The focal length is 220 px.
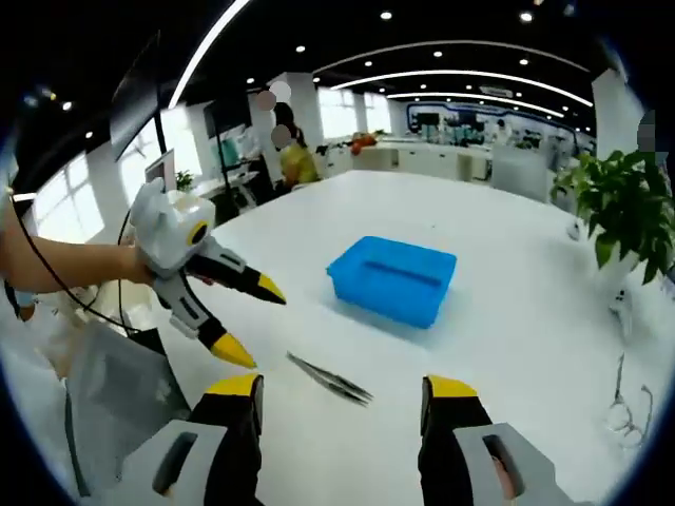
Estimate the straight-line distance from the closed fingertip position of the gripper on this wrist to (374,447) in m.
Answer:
0.120

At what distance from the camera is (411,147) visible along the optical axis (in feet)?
7.836

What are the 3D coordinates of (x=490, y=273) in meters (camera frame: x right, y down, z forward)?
(0.277, 0.008, 0.344)

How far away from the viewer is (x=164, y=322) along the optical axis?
33.8 cm

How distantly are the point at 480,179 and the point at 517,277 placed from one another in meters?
4.435

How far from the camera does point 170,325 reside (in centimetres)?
32.9

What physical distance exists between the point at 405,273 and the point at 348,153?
311.4 centimetres

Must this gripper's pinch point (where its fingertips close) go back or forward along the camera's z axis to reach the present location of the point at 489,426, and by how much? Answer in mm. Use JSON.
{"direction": "back", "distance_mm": 79}

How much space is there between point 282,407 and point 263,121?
16.393 ft

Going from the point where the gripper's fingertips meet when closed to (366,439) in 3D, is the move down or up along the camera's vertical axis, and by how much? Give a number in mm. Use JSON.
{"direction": "down", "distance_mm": 105}

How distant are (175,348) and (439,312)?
0.425 meters

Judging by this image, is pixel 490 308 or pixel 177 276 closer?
pixel 177 276

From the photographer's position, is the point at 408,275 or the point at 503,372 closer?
the point at 503,372

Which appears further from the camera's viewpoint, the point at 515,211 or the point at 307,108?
the point at 307,108

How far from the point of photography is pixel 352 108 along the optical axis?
4.984 m

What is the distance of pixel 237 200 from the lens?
220.7 cm

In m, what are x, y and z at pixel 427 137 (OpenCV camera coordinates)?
(2.116, -3.199, 4.446)

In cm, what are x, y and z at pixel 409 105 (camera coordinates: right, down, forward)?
(189.9, -448.6, 471.1)

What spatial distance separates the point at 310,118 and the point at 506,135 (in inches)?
164.94

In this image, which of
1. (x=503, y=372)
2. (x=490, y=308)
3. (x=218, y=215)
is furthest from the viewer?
(x=218, y=215)

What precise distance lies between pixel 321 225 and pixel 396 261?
28.0 centimetres

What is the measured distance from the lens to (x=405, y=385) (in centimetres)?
21.5

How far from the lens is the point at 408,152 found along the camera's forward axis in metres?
2.417

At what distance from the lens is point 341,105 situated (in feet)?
15.569

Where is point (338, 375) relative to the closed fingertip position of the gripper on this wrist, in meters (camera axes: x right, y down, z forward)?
(-0.007, 0.062, 0.113)

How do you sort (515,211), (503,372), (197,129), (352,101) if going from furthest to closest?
(352,101)
(197,129)
(515,211)
(503,372)

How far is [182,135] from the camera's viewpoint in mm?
2971
